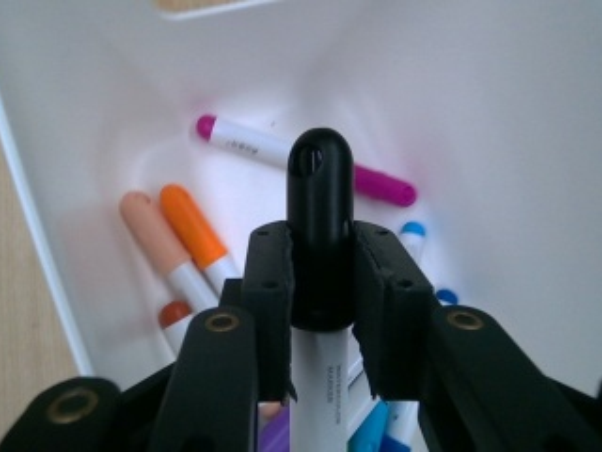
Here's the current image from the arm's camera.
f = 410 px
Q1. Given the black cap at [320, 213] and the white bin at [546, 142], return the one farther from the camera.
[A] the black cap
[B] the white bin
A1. [B]

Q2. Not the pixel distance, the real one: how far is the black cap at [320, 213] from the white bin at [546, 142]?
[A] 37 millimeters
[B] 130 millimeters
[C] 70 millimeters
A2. [B]

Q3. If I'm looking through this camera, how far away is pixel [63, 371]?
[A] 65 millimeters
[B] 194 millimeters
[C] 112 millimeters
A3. [B]

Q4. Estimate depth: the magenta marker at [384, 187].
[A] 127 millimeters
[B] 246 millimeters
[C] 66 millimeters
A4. [B]

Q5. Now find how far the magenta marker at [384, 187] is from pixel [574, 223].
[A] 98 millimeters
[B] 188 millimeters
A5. [A]

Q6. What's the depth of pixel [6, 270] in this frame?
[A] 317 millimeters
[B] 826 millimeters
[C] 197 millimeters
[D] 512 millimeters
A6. [C]

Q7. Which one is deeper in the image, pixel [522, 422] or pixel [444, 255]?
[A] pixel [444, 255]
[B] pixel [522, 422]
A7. [A]

